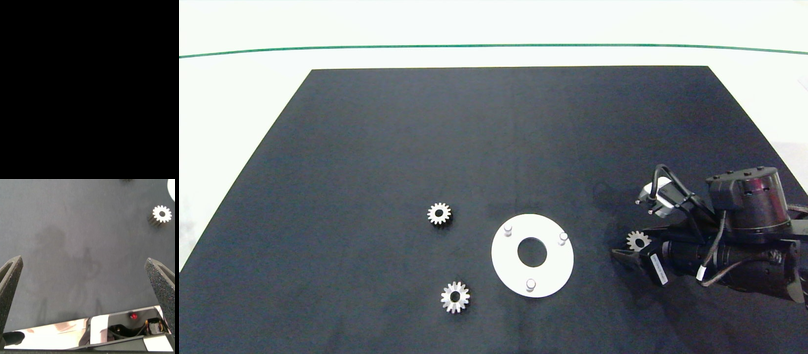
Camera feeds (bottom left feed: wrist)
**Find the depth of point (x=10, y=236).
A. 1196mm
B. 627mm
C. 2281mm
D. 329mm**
D.

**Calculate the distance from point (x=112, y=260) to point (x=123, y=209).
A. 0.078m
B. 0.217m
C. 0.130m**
C.

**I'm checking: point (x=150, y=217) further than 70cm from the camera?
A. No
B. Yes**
A.

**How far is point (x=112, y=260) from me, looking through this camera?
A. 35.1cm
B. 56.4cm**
A.

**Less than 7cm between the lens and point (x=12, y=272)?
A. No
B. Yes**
A.

